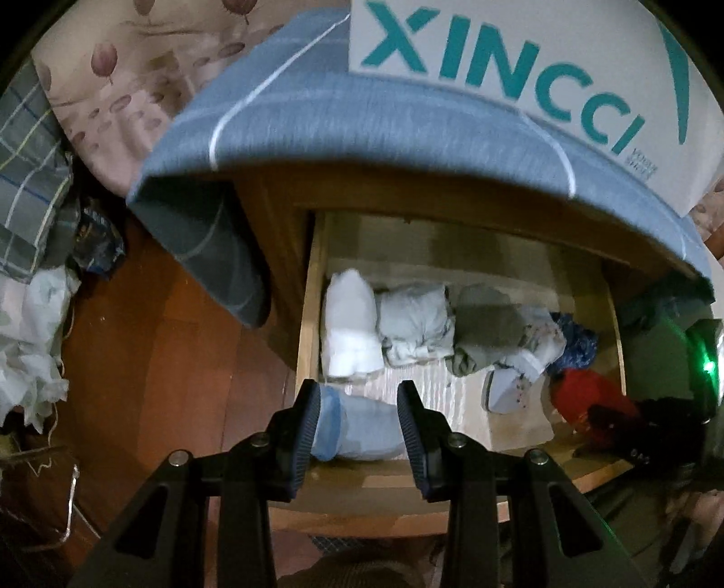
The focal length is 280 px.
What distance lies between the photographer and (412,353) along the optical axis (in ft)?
0.846

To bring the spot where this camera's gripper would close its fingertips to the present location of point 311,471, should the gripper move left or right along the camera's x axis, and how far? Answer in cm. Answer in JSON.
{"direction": "left", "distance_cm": 3.6}

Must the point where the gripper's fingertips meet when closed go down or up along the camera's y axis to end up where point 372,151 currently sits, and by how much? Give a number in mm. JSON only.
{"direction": "up", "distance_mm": 82}

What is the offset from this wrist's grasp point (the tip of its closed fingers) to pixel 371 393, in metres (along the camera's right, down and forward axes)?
(0.014, 0.050, 0.141)

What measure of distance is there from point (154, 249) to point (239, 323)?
0.378m

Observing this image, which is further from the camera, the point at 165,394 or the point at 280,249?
the point at 165,394

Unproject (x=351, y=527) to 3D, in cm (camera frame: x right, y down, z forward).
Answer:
(-0.3, 11.9, 11.8)

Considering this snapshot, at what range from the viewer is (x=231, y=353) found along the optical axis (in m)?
0.532

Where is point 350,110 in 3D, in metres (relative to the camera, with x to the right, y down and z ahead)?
(-0.002, -0.066, 0.074)

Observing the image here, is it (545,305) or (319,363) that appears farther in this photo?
(545,305)

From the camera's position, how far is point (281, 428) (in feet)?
0.274

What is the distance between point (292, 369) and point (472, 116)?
1.691 feet

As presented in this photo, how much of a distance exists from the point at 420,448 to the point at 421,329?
187 mm

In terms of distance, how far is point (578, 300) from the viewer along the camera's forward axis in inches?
12.01

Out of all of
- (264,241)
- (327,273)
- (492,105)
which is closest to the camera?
(492,105)

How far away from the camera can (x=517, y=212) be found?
0.495ft

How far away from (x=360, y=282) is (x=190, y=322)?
495mm

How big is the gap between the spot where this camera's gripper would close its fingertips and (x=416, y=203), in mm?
110

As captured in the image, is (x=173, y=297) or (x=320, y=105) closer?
(x=320, y=105)

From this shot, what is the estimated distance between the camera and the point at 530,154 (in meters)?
0.073

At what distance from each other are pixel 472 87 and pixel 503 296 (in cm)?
22.3

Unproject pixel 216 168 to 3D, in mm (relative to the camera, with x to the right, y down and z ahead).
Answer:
(-48, -48, 78)

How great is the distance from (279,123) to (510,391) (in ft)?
1.020

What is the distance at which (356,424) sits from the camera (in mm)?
207

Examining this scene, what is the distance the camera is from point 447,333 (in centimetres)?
26.0

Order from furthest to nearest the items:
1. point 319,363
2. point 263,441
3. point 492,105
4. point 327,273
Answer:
point 327,273
point 319,363
point 492,105
point 263,441

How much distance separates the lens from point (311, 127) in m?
0.072
